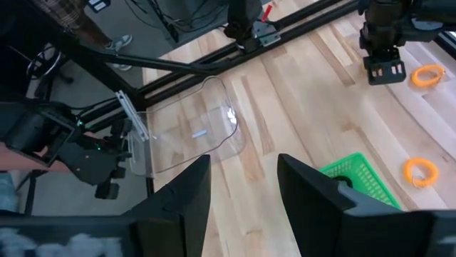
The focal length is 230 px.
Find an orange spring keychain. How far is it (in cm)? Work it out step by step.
Pixel: (420, 182)
Endpoints: (414, 185), (426, 159)
Span in pixels = √((426 - 414)² + (185 - 159)²) = 29 px
Actual span ≈ 5.2 cm
Distance from the camera = focal length · actual span / span in pixels = 230 · 5.2 / 29 = 41.2 cm
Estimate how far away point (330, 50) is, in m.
0.570
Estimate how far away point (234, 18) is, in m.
0.539
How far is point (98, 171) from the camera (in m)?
0.341
